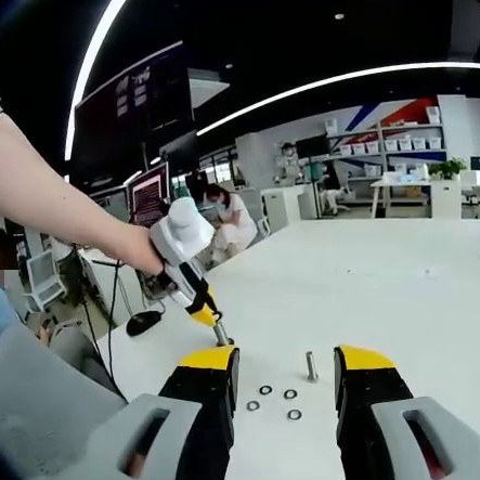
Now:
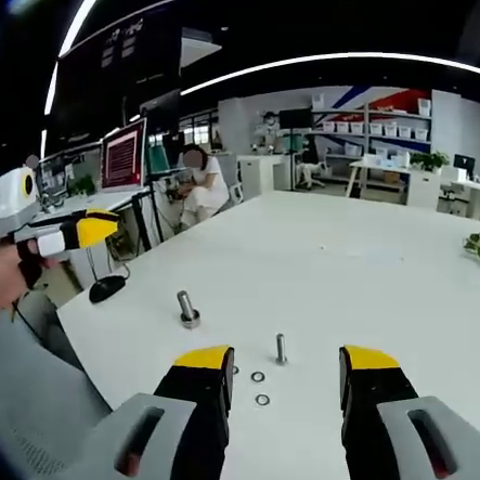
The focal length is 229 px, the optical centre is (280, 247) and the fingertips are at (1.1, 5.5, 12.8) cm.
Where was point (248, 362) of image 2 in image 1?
[281, 381]
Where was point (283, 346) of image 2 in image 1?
[313, 363]
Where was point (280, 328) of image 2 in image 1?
[308, 346]
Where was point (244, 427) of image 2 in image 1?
[275, 440]
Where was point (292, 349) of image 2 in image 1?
[322, 366]
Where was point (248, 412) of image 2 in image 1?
[279, 426]
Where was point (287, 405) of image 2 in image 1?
[317, 420]
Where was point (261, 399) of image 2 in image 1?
[293, 414]
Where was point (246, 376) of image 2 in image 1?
[279, 393]
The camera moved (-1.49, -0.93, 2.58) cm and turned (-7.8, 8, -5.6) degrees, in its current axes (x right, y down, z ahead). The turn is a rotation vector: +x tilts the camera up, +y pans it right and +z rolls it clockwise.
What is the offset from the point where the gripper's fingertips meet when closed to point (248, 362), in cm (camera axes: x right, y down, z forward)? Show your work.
Same point in image 1: (281, 381)
Lens distortion: too large to triangulate
Depth ≈ 31.2 cm
Right of the camera ≈ -4.7 cm
Down from the camera ≈ 17.4 cm
Offset = (right, down, depth) - fingertips = (-4.7, 17.4, 31.2) - (1.1, 5.5, 12.8) = (-5.8, 11.9, 18.4) cm
Would the fingertips close on that exact spot? no
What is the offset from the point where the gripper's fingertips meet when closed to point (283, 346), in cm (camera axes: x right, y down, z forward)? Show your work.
Same point in image 1: (313, 363)
Lens distortion: too large to triangulate
Depth ≈ 29.2 cm
Right of the camera ≈ 0.4 cm
Down from the camera ≈ 13.5 cm
Offset = (right, down, depth) - fingertips = (0.4, 13.5, 29.2) - (1.1, 5.5, 12.8) = (-0.7, 8.0, 16.4) cm
Would the fingertips close on that exact spot? no
